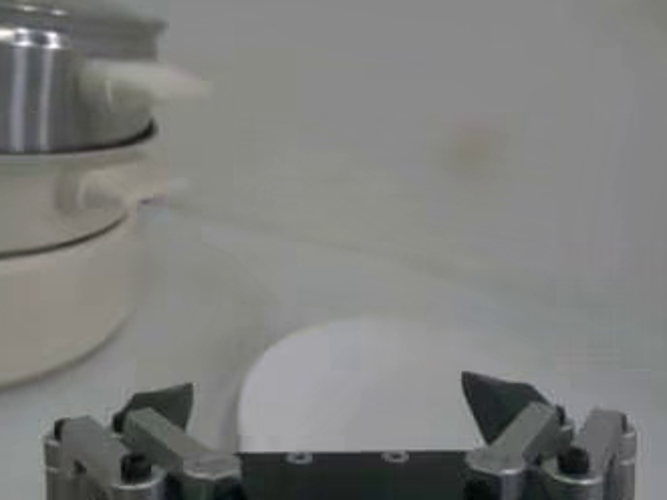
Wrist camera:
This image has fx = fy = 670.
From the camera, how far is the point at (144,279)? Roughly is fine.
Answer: 57 centimetres
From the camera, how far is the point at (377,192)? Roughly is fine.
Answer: 74 centimetres
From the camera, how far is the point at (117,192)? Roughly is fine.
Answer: 36 centimetres
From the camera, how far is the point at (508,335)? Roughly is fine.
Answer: 61 centimetres
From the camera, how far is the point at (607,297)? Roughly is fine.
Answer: 74 centimetres
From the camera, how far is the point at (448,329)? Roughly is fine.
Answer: 59 centimetres
